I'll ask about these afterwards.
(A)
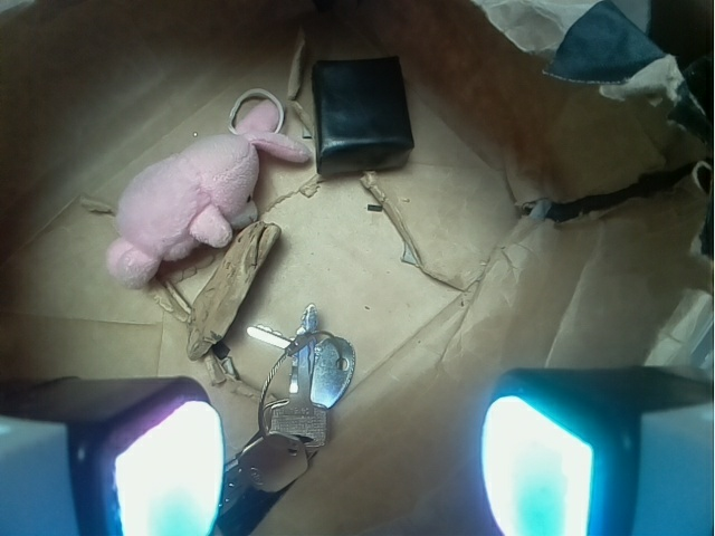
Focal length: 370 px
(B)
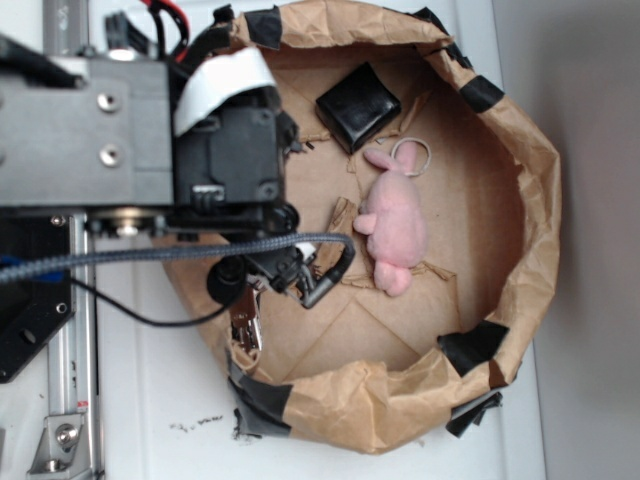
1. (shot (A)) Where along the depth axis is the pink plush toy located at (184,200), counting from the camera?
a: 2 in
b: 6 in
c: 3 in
b
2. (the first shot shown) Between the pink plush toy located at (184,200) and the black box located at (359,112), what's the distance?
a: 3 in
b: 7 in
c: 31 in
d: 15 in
a
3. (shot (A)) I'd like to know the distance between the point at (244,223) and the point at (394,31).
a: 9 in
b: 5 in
b
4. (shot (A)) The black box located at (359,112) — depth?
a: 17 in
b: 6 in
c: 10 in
b
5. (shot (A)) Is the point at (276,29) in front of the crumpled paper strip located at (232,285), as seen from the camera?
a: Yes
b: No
b
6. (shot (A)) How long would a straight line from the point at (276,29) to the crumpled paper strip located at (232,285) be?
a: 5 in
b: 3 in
a
